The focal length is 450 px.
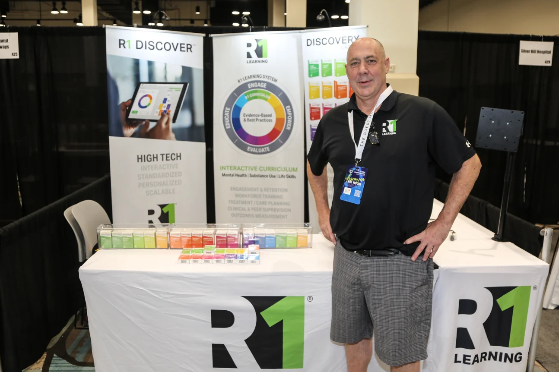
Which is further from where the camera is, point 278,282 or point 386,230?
point 278,282

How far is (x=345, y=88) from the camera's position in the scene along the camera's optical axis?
3388 millimetres

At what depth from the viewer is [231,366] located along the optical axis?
2.15 meters

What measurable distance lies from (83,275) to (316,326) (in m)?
1.11

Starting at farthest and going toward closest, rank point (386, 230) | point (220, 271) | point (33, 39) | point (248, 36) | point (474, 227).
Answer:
1. point (33, 39)
2. point (248, 36)
3. point (474, 227)
4. point (220, 271)
5. point (386, 230)

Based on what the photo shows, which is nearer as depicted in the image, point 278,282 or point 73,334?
point 278,282

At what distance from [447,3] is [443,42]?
7.31 metres

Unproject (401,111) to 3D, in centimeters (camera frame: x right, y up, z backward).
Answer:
(45, 28, -167)

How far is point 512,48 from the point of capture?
493 cm

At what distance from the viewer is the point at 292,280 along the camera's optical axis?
2.07m

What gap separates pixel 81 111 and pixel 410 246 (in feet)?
13.4

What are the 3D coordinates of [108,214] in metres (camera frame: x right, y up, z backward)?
(-1.61, -0.27, -4.26)

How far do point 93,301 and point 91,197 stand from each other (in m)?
1.69

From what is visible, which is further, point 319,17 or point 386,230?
point 319,17

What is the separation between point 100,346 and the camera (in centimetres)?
217

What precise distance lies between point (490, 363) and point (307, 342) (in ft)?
3.01

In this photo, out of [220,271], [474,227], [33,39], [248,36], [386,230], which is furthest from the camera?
[33,39]

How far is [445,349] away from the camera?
2.16m

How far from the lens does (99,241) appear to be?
7.80 feet

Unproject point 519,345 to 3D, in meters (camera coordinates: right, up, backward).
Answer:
(1.16, -0.77, -2.19)

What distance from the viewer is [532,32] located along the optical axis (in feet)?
23.3

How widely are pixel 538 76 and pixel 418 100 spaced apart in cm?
433

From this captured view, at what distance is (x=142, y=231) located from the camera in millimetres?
2355
